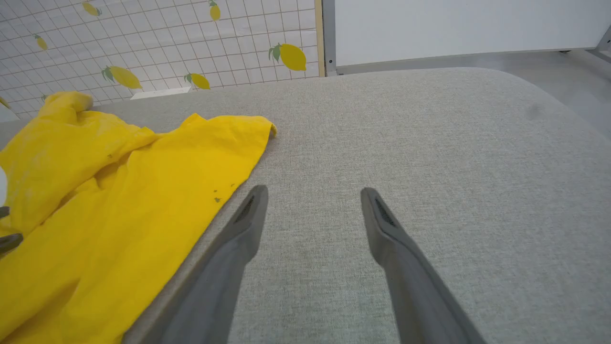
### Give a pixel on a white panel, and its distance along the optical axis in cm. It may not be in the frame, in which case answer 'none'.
(454, 28), 85.5cm

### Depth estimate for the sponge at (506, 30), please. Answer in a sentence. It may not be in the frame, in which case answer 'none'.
none

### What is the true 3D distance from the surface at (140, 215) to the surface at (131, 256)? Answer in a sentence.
A string stretched from the surface at (140, 215) to the surface at (131, 256) would measure 3.2cm.

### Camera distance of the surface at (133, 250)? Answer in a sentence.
In camera coordinates, the surface at (133, 250) has a depth of 15.5cm.

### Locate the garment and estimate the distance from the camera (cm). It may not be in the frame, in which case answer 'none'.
(119, 191), 18.5cm

